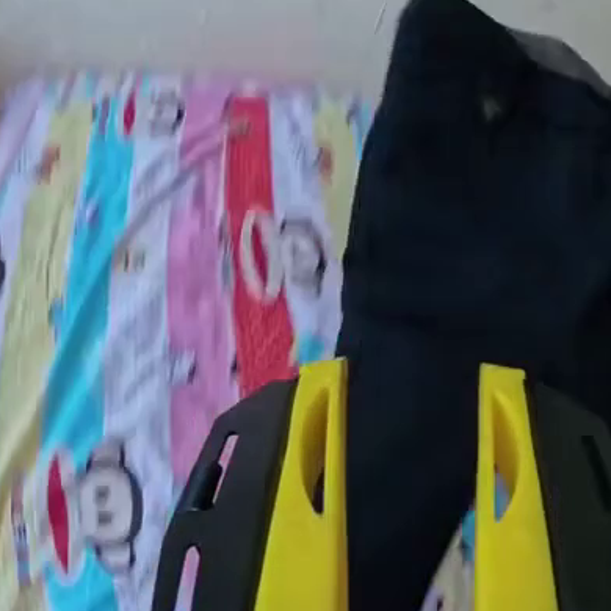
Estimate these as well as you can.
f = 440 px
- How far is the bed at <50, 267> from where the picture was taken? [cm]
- ~66.2 cm
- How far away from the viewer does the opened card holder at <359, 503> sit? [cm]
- No opened card holder in view
